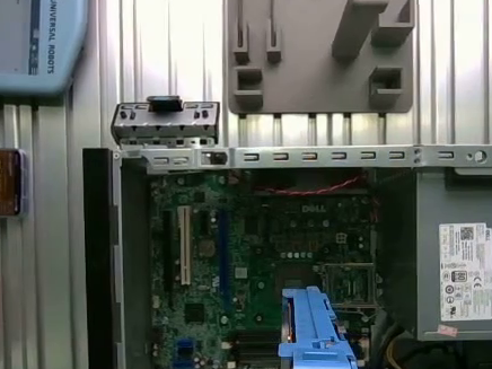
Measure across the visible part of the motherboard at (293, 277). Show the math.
Physical size ≈ 24.7 cm
Opposite edges: (152, 283), (376, 275)
Size in the image = √((376 - 152)² + (283 - 275)²) = 224 px
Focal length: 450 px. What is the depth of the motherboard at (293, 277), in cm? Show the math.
Depth = focal length × physical size / size in the image = 450 × 24.7 / 224 = 49.6 cm
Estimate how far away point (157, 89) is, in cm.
50.8
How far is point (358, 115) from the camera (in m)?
0.51
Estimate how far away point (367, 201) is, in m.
0.49
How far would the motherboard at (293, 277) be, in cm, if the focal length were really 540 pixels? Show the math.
Depth = focal length × physical size / size in the image = 540 × 24.7 / 224 = 59.5 cm
